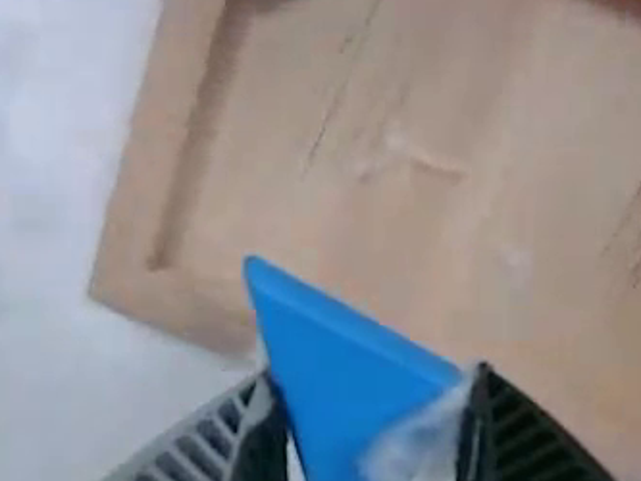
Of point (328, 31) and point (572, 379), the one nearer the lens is point (328, 31).
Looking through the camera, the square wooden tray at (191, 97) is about 14 cm away.
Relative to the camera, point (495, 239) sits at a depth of 15 cm.
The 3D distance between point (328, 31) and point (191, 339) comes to 6 cm.
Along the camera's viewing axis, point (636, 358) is 15 cm out.
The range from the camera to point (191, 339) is 16 cm.
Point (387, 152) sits 14 cm from the camera.
